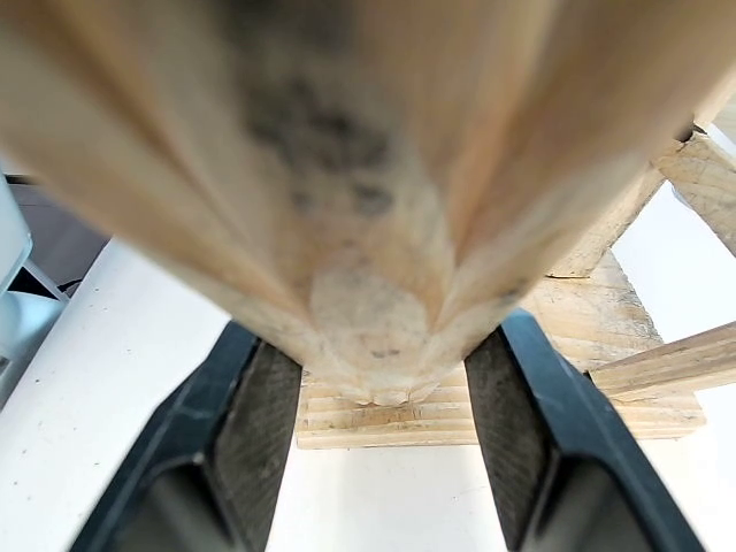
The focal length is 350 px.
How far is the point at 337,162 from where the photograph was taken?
3.9 cm

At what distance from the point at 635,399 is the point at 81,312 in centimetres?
35.8

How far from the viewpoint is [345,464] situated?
0.188 m

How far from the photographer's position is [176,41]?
30 mm

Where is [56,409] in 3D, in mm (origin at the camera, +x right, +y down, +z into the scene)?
(-185, 71, 202)

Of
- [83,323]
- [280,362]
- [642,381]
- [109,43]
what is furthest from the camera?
[83,323]

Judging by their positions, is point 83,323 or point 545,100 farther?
point 83,323

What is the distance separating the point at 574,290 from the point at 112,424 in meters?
0.312

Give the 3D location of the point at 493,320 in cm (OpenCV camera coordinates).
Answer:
(2.3, 0.6, 6.6)

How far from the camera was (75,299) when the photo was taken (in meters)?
0.248

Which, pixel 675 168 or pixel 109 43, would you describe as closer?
pixel 109 43

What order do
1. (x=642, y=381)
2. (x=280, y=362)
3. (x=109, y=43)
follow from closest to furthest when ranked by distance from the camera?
(x=109, y=43) → (x=280, y=362) → (x=642, y=381)

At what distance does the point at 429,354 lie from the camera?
7.3 cm

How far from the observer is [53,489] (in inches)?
7.01

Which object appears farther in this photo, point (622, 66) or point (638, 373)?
point (638, 373)

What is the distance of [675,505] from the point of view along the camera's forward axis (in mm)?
47

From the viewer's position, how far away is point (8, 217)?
0.208 meters

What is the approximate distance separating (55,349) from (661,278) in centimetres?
43.4

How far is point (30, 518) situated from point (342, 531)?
0.156 m

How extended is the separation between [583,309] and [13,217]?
14.86 inches

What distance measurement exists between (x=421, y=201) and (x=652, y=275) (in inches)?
12.27

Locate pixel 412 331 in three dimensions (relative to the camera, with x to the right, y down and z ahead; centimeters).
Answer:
(0.7, 0.8, 6.3)

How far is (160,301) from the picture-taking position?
0.814 ft
